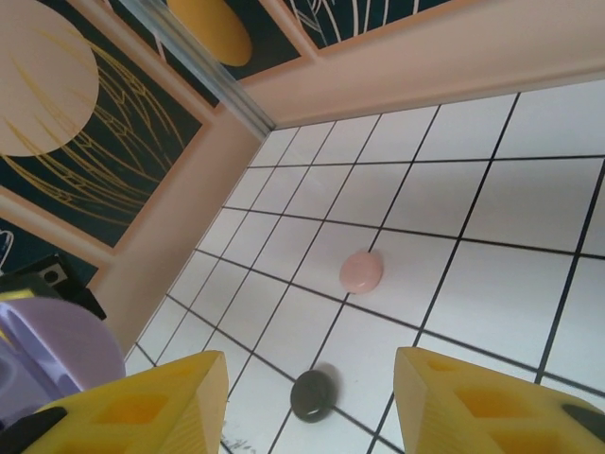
The estimated distance from the pink disc at column 362, row 272 to the black disc at column 313, row 395 is 0.135 meters.
The range from the camera to the spot at pixel column 452, row 375 is 0.073 meters.
The camera's distance to the spot at pixel column 327, row 253 is greater than its distance to the spot at pixel column 61, row 388 by 0.381 meters.
The pink disc at column 362, row 272 has a depth from the camera of 0.406 meters.
Between the black disc at column 313, row 395 and the spot at pixel column 128, row 301, the one closer to the camera is the black disc at column 313, row 395.
The spot at pixel column 530, row 289 sits 0.304 meters from the camera.
The range from the camera to the spot at pixel column 240, row 90 is 0.796 meters.
From the lens, the spot at pixel column 401, row 377 is about 0.086 meters away.
